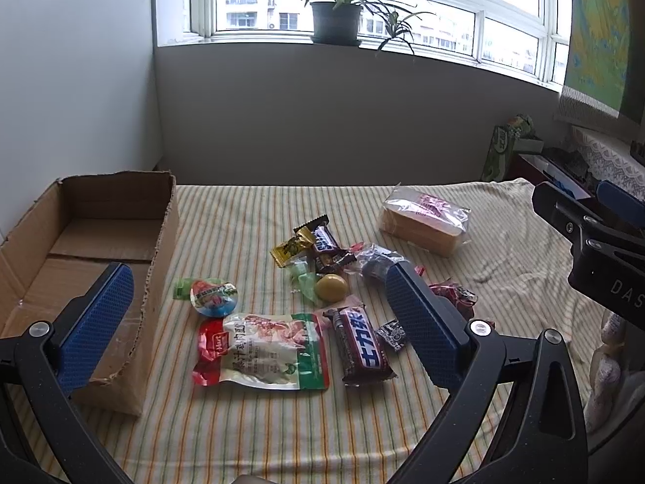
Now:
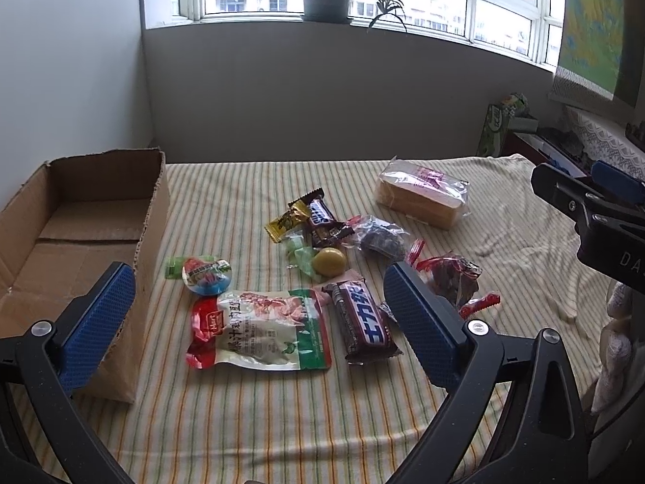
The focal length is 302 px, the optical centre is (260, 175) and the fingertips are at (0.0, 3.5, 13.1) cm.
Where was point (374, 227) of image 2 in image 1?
[376, 255]
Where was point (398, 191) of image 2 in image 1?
[401, 219]
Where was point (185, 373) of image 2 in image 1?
[190, 389]
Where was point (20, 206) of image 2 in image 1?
[32, 222]
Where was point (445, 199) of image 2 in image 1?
[446, 227]
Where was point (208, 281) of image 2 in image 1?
[215, 303]
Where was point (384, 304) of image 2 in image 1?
[382, 329]
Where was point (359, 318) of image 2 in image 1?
[357, 342]
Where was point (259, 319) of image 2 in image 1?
[263, 341]
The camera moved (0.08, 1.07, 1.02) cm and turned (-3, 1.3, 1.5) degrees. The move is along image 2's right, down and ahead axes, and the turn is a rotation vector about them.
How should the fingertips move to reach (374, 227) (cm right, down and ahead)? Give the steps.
In image 1: (376, 255)
Lens distortion: small
Without the rotation = (376, 255) rotated by (3, -1.3, -1.5) degrees = (369, 235)
Parallax in y = 235 - 227 = 8 px, too small to triangulate
Depth by eye: about 24.0 cm
Right of the camera: about 9.7 cm
Down from the camera: about 4.4 cm
Offset = (right, down, depth) - fingertips = (9.7, 4.4, 24.0) - (0.0, 3.5, 13.1) = (9.7, 0.9, 10.9) cm
Between the fingers? no
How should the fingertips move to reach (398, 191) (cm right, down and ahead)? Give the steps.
In image 1: (401, 219)
Lens distortion: too large to triangulate
Depth by eye: about 28.4 cm
Right of the camera: about 14.1 cm
Down from the camera: about 1.6 cm
Offset = (right, down, depth) - fingertips = (14.1, 1.6, 28.4) - (0.0, 3.5, 13.1) = (14.1, -1.9, 15.3) cm
Between the fingers? no
